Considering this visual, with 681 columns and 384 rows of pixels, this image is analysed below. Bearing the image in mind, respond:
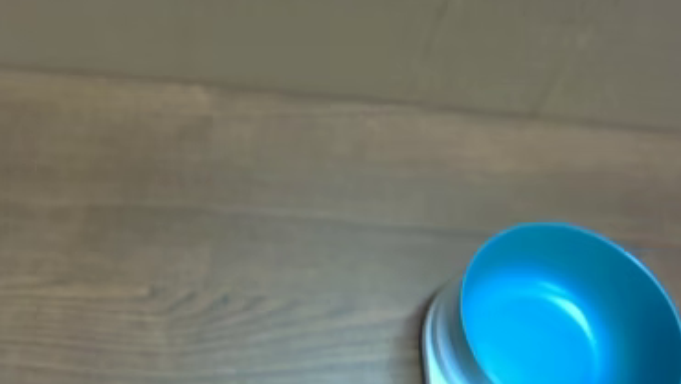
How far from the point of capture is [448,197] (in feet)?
2.073

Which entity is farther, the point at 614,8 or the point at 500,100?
the point at 500,100

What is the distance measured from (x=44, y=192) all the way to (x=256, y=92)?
0.251 m

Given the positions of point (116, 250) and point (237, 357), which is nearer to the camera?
point (237, 357)

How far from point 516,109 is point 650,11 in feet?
0.517

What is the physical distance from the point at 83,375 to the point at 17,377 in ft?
0.174

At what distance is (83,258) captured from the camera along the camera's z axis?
52.0cm

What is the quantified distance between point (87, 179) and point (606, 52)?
0.541m

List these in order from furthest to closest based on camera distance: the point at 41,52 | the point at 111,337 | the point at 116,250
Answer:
the point at 41,52 → the point at 116,250 → the point at 111,337

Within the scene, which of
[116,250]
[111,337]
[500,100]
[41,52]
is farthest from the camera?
[500,100]

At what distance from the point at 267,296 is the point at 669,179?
18.51 inches

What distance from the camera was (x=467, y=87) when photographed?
682 millimetres

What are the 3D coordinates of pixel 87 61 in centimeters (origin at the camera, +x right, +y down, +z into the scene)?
(-27.6, -14.2, 63.2)

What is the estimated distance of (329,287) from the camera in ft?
1.797

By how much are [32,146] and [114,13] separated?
0.158 m

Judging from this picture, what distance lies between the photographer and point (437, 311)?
1.693 ft

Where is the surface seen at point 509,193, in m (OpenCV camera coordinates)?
(0.174, 0.003, 0.649)

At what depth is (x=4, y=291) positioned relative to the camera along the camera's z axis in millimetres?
488

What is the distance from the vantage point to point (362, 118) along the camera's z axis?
0.676 metres

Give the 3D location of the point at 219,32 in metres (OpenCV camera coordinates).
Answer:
(-0.124, -0.162, 0.608)

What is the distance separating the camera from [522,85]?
0.683 meters

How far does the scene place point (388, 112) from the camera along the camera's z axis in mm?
688
